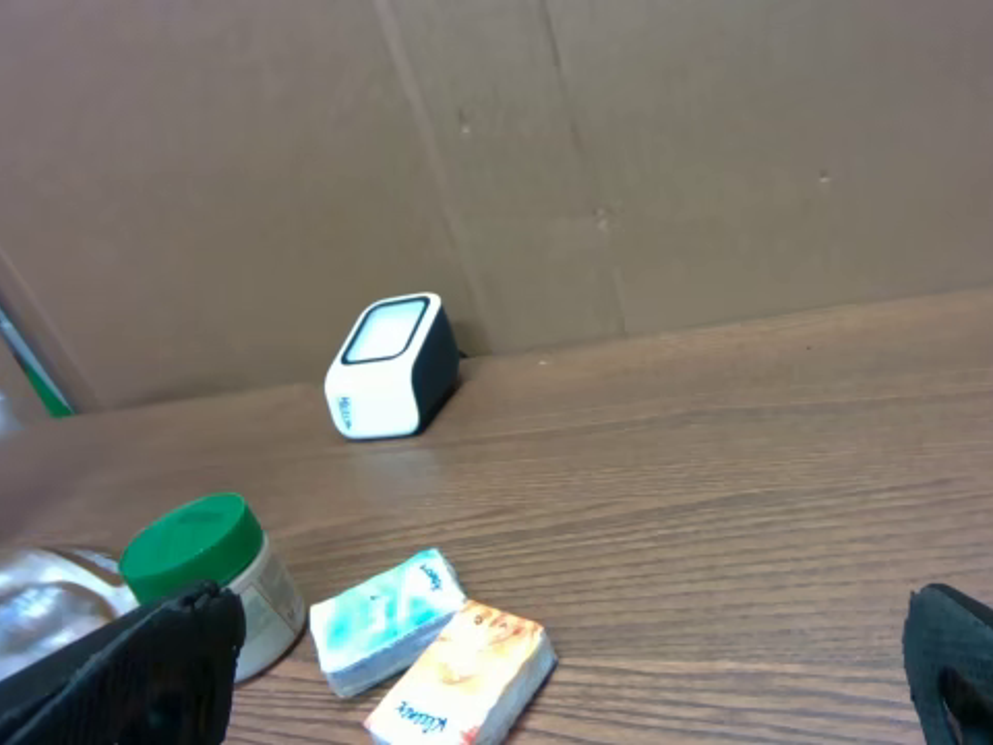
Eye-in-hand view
<question>Is the green cap at (199, 545) beyond where the jaws end up after a 9 cm advance along their pointing direction? Format: JSON</question>
<answer>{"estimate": true}</answer>
<question>What left-right shift would put the TCP in line with the green cap at (199, 545) in cm? No need to be exact. Format: JSON Count left as positive.</question>
<answer>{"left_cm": 20}</answer>
